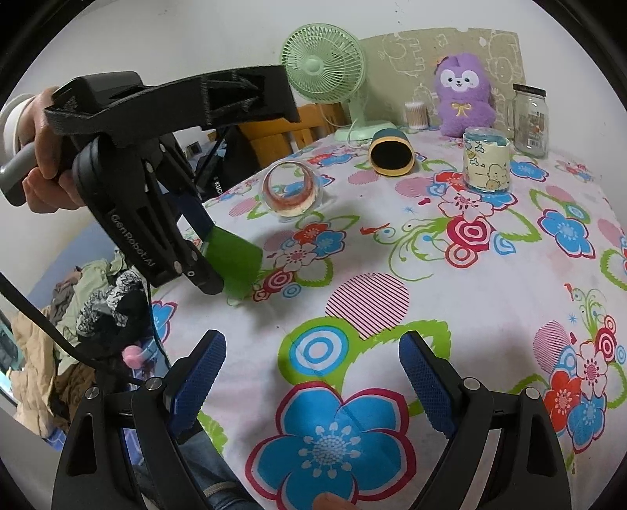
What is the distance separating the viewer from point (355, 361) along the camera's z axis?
0.136m

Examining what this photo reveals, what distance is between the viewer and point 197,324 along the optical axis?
0.199 m

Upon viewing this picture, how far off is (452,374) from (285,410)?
9.5 cm

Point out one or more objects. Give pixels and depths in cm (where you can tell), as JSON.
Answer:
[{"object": "green fan", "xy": [325, 66], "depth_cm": 38.5}, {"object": "purple plush toy", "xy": [464, 94], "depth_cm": 32.4}, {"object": "glass jar", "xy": [529, 122]}, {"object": "printed jar", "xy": [485, 161], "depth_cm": 19.9}, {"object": "green cylinder", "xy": [234, 263], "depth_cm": 17.8}]

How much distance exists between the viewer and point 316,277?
0.203 metres

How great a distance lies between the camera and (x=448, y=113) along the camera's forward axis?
14.80 inches

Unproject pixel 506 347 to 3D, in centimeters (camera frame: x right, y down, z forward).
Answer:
(11.8, 4.8, 10.5)

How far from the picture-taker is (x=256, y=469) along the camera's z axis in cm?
9.6

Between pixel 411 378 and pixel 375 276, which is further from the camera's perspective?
pixel 375 276

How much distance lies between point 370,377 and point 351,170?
33.1 cm

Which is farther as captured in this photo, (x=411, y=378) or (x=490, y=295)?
(x=490, y=295)

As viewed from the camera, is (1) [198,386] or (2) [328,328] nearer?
(1) [198,386]

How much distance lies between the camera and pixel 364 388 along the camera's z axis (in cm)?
12.1

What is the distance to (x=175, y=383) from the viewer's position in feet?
0.225

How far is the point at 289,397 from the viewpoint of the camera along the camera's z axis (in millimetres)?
129

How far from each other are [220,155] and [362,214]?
37.32 inches

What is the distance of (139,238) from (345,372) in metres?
0.133

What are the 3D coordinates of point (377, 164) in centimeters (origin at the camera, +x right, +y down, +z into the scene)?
(9.6, -14.9, 31.8)
